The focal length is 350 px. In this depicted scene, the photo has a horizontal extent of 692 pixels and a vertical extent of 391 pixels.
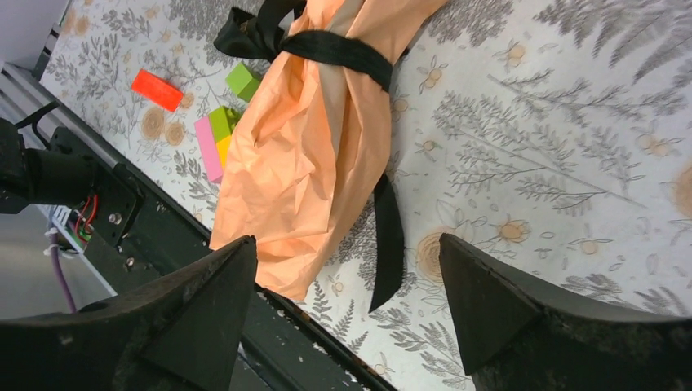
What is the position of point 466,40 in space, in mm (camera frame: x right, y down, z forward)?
(93, -126, 278)

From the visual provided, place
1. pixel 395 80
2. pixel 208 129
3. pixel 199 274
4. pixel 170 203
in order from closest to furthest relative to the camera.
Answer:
pixel 199 274, pixel 395 80, pixel 208 129, pixel 170 203

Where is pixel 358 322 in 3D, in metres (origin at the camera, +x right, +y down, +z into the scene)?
(0.008, 0.102, 0.293)

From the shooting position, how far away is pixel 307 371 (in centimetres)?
30.5

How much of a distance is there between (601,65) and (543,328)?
9.69 inches

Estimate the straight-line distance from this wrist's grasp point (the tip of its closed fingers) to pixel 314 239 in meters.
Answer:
0.098

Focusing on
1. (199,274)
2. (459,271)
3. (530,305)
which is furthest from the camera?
(459,271)

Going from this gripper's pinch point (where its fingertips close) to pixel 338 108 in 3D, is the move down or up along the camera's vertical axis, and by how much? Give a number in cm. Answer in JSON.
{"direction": "up", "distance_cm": 7.8}

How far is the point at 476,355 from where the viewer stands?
0.110 meters

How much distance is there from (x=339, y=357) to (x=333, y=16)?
26.4cm

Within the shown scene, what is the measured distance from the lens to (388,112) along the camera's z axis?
263 millimetres

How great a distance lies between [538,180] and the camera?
0.820 feet

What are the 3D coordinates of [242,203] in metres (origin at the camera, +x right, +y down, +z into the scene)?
(-0.082, 0.003, 0.272)

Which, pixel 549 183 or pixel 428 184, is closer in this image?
pixel 549 183

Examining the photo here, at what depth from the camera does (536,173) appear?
251mm

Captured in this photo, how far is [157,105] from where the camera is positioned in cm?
41.1

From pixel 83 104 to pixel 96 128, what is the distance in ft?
0.159

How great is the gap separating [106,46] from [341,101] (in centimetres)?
41.2

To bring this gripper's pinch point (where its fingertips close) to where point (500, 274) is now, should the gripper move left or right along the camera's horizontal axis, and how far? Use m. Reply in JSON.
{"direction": "right", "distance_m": 0.043}

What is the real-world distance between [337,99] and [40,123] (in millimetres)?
521

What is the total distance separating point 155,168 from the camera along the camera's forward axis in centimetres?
40.3

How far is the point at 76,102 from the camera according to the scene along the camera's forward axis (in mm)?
476

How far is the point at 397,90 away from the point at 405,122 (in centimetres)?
2.9

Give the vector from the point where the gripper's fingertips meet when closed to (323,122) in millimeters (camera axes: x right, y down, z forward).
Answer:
(-16, -69, 81)

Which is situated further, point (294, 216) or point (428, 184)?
point (428, 184)

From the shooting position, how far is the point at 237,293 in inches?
5.02
